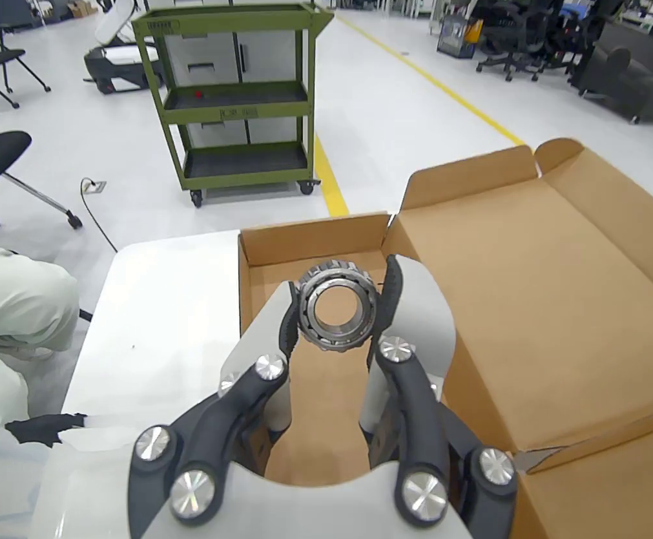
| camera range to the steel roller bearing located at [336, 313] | 0.38m |
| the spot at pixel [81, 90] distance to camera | 2.65m |
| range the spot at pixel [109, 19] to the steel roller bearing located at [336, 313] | 3.58m |
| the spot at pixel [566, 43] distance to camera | 2.73m |
